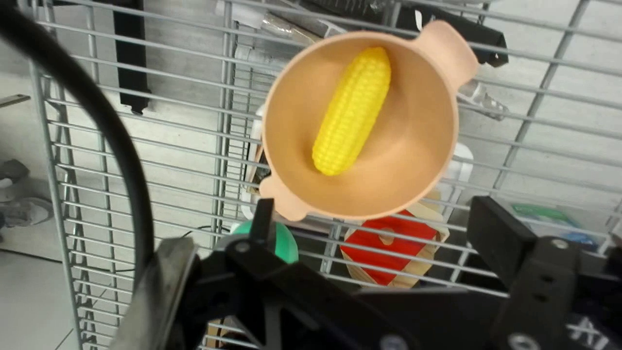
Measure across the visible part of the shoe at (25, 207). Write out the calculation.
Actual size ≈ 9.8 cm
Edges: (24, 197), (28, 225)
Size in the image = √((28 - 24)² + (225 - 197)²) = 28 px
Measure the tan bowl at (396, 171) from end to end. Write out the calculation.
Actual size ≈ 11.9 cm
Edges: (264, 122), (457, 119)
Size in the image = √((457 - 264)² + (122 - 119)²) = 193 px
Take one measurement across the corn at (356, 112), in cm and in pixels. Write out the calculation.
Actual size ≈ 3.4 cm
Edges: (331, 101), (375, 121)
Size in the image = √((375 - 331)² + (121 - 101)²) = 48 px
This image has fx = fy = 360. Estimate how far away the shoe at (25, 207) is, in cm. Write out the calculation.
Depth = focal length × actual size / size in the image = 360 × 9.8 / 28 = 126.0 cm
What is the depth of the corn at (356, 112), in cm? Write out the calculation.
Depth = focal length × actual size / size in the image = 360 × 3.4 / 48 = 25.5 cm
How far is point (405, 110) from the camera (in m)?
0.255
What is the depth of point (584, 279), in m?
0.111
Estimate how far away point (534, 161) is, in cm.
107.5
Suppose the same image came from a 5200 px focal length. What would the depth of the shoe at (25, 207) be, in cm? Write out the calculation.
Depth = focal length × actual size / size in the image = 5200 × 9.8 / 28 = 1820.0 cm
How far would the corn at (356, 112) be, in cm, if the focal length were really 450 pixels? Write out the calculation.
Depth = focal length × actual size / size in the image = 450 × 3.4 / 48 = 31.9 cm
